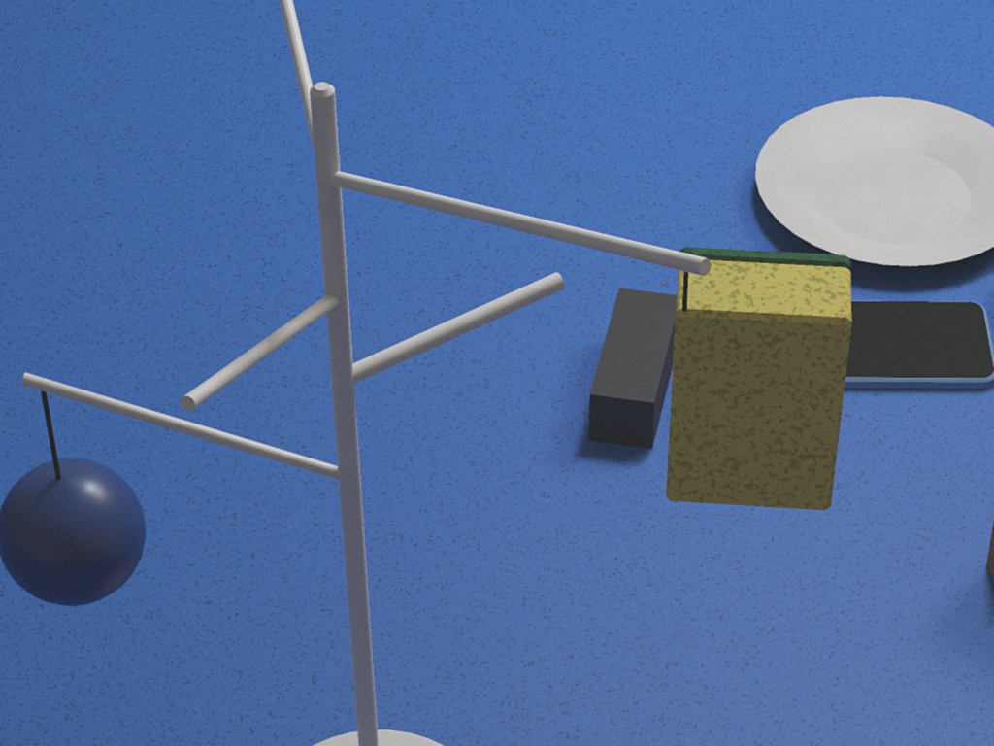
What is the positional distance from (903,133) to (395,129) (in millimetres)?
337

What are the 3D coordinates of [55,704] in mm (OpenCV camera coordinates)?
(-232, 174, 1355)

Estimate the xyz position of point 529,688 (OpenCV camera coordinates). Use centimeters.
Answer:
(1.7, 16.6, 135.9)

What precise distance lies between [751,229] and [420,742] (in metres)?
0.477

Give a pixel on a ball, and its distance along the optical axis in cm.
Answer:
(71, 532), 113.4 cm

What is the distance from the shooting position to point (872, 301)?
157.8 cm

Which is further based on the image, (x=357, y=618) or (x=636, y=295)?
(x=636, y=295)

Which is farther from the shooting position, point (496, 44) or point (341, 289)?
point (496, 44)

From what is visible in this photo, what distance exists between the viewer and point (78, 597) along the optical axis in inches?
45.27

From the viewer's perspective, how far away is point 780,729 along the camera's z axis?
1.336 meters

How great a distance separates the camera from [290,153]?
1.711m

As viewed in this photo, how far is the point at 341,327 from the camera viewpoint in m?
1.061

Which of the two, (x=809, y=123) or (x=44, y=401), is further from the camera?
(x=809, y=123)

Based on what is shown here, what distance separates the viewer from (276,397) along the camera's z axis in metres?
1.532

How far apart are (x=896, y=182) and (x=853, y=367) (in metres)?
0.191

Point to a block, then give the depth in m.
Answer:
(633, 369), 1.492 m

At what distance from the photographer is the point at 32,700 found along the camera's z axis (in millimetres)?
1357

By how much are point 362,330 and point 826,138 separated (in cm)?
34.7

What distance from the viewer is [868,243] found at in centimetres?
162.2
